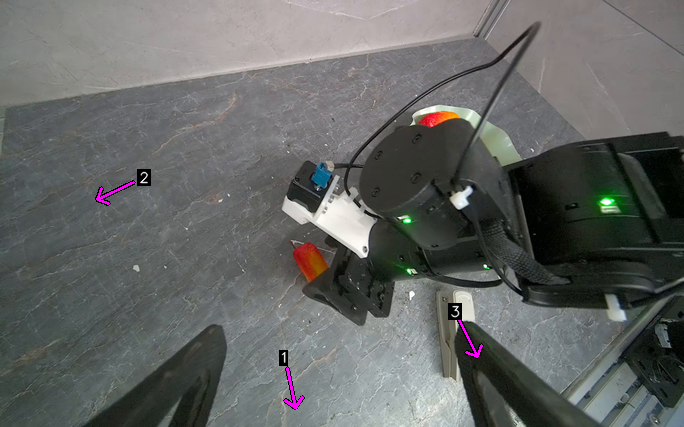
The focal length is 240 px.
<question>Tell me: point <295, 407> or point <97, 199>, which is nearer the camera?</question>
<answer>point <295, 407></answer>
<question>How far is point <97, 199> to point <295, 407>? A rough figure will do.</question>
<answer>0.38 m</answer>
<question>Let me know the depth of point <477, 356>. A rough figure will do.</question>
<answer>0.08 m</answer>
